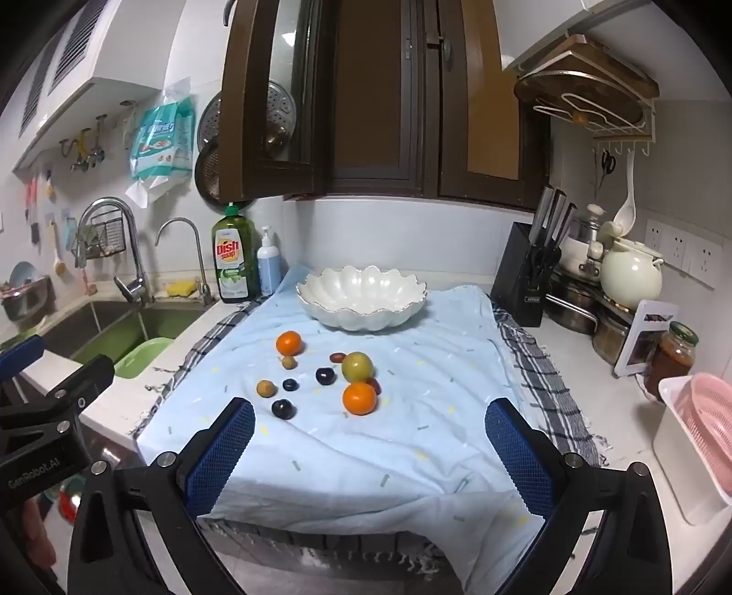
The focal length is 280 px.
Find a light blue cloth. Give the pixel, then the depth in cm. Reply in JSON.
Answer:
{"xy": [389, 440], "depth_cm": 31.5}

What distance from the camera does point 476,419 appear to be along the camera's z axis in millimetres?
345

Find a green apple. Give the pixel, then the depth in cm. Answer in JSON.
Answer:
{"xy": [357, 366], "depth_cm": 40.3}

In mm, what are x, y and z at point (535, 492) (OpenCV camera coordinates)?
(50, 54, 62)

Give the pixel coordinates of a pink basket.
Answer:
[705,435]

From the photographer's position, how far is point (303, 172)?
1.906ft

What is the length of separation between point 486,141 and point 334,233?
511 millimetres

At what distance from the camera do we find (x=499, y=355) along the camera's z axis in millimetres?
465

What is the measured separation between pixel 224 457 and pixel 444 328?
539mm

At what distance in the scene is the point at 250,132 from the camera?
37.8 cm

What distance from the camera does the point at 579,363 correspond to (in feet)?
1.489

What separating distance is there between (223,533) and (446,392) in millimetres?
348

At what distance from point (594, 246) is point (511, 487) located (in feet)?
1.470

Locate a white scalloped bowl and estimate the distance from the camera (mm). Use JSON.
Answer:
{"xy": [362, 293], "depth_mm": 705}

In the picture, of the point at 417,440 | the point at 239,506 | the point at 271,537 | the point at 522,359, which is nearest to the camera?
the point at 271,537

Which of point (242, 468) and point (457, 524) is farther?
point (242, 468)

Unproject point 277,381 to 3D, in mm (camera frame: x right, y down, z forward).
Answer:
(-141, 103, 410)

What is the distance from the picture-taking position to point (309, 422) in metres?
0.338

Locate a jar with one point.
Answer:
[673,357]

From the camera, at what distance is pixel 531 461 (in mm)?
68

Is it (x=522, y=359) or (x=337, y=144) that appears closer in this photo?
(x=522, y=359)

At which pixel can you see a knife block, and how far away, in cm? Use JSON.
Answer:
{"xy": [526, 275], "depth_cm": 55.0}

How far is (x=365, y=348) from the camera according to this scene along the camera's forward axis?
0.500 metres
